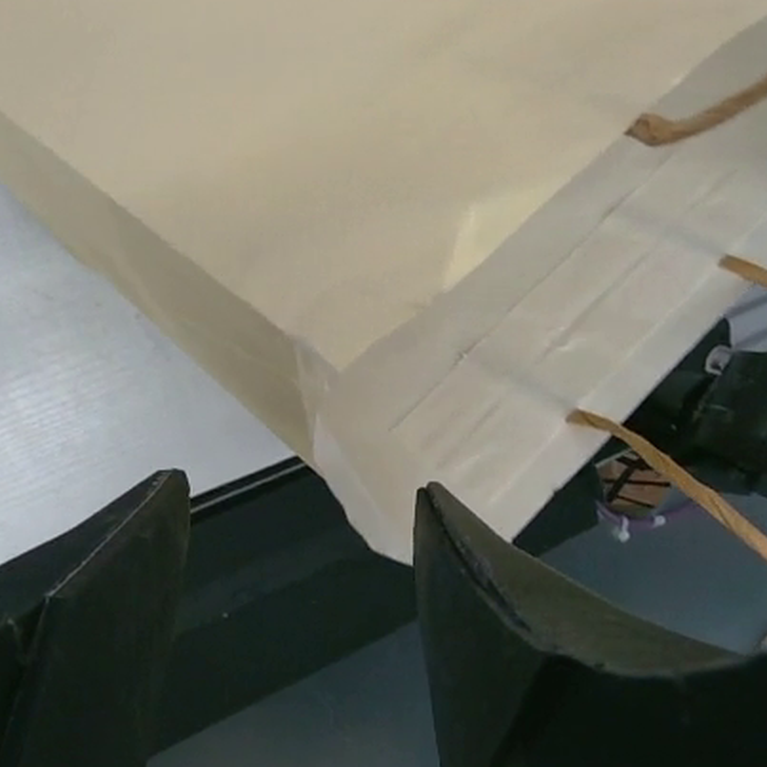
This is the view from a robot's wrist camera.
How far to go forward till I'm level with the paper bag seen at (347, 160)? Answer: approx. 8.3 centimetres
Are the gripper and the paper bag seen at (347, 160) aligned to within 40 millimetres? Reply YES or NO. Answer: YES
